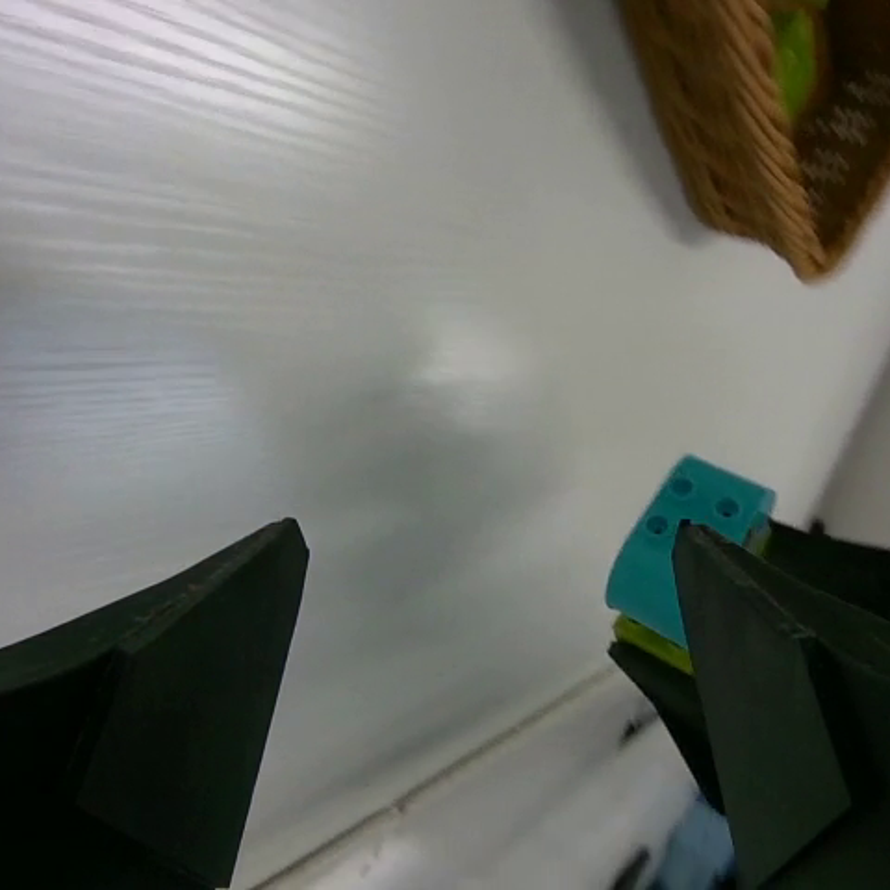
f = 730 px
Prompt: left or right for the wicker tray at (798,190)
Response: Right

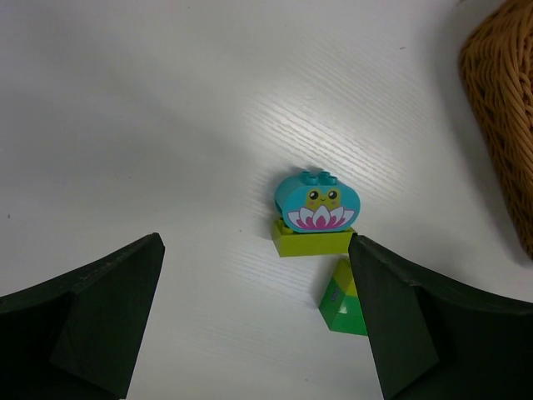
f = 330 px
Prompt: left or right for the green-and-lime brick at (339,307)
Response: Right

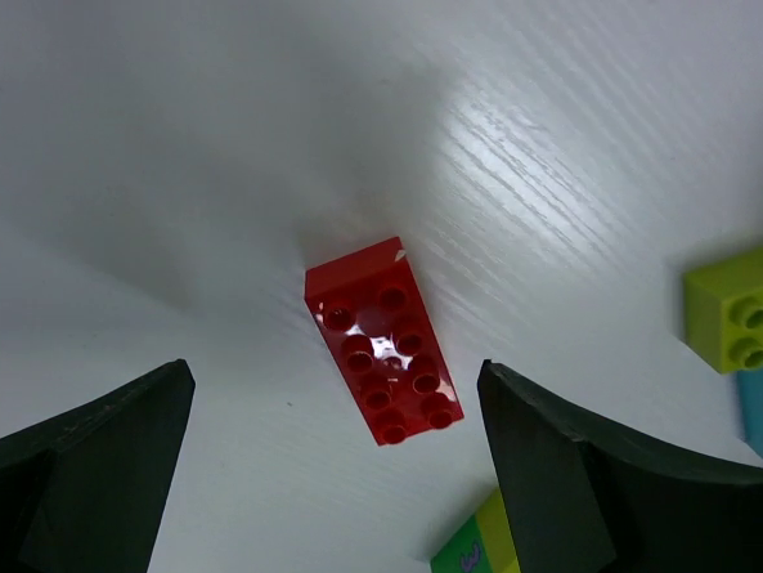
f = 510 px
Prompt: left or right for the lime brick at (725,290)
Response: Right

